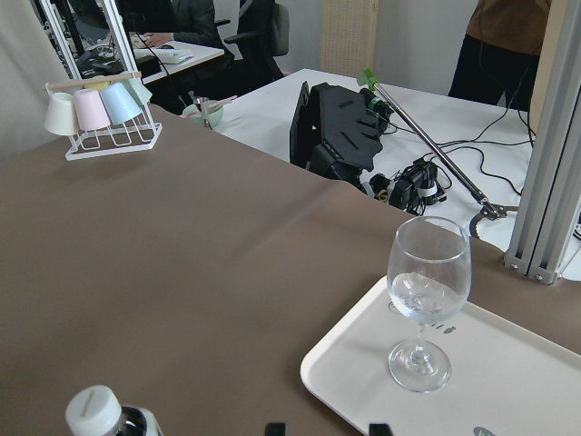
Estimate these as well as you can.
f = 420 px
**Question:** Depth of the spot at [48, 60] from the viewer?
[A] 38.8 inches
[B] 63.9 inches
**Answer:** B

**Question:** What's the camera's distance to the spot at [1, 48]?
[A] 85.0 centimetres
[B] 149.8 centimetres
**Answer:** B

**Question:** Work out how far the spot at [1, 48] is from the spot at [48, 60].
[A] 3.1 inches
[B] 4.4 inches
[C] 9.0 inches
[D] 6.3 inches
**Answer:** D

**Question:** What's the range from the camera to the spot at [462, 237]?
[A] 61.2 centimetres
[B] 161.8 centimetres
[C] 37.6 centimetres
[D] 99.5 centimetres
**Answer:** C

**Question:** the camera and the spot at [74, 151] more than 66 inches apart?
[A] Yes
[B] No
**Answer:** B

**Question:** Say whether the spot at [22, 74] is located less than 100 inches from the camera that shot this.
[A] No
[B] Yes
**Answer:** B

